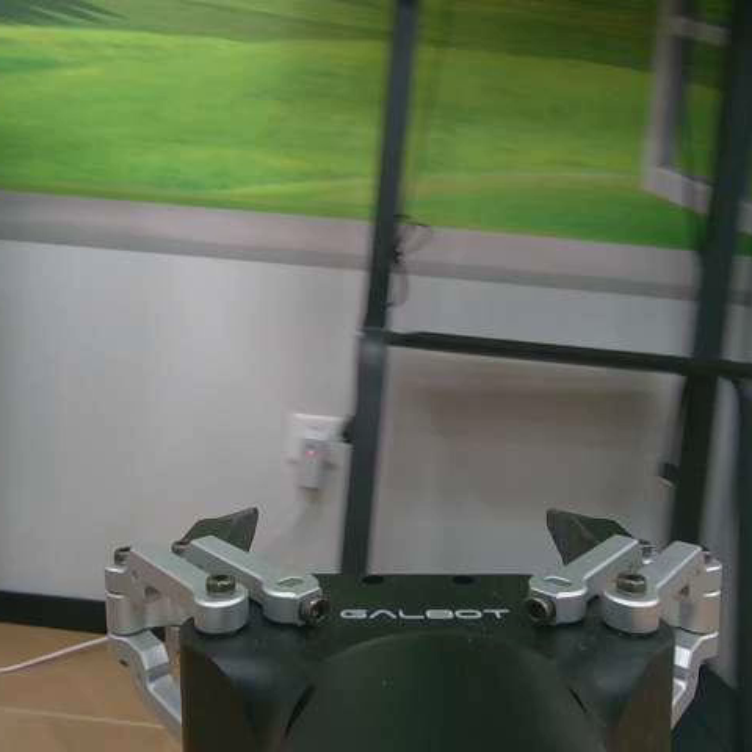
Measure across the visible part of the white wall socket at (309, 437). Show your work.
Real size ≈ 9.0 cm
Edges: (286, 436), (338, 440)
Size in pixels = √((338 − 286)² + (440 − 436)²) = 52 px
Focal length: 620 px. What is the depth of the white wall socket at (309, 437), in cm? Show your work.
Depth = focal length × real size / size in pixels = 620 × 9.0 / 52 = 107.3 cm
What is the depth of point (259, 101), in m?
1.041
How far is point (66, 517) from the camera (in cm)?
109.5
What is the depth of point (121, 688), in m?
0.935
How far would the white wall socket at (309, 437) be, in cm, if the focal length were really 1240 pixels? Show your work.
Depth = focal length × real size / size in pixels = 1240 × 9.0 / 52 = 214.6 cm
